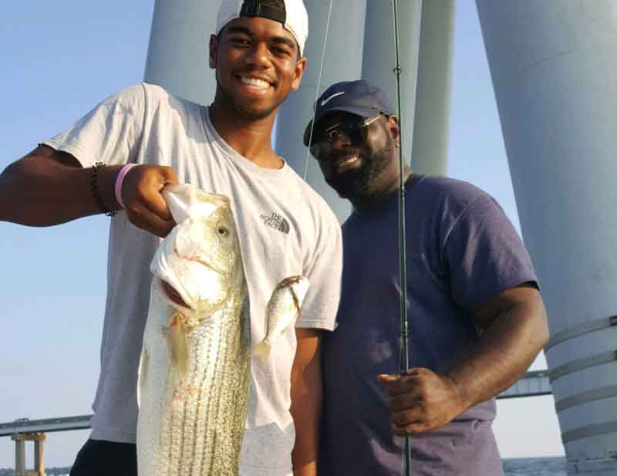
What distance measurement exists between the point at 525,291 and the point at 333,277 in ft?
3.34

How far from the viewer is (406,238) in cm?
402

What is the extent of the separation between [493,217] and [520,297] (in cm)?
47

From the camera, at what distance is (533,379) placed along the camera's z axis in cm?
4228

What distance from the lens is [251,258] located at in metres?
2.93

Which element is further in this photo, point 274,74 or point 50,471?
point 50,471

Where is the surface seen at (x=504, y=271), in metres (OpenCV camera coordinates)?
(0.95, 0.16, 3.70)

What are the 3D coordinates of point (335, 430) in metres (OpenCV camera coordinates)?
(0.13, 0.96, 3.79)

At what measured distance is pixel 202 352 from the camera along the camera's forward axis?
2133mm

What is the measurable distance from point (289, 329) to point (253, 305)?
21 centimetres

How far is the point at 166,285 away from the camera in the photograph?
6.89 feet

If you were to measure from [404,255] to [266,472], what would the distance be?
1338mm

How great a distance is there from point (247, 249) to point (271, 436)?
2.37 ft

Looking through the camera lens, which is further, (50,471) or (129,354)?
(50,471)

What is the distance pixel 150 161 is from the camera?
2861mm

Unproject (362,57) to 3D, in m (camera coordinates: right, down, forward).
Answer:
(1.03, -3.43, 14.48)

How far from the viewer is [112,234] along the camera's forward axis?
2844 mm

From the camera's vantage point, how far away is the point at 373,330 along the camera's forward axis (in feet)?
12.7

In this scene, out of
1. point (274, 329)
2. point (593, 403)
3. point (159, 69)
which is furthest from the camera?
point (159, 69)

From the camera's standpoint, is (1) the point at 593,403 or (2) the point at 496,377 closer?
(2) the point at 496,377

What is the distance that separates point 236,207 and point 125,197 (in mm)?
722

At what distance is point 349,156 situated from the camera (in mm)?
4562

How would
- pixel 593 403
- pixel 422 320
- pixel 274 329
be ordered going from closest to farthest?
pixel 274 329, pixel 422 320, pixel 593 403
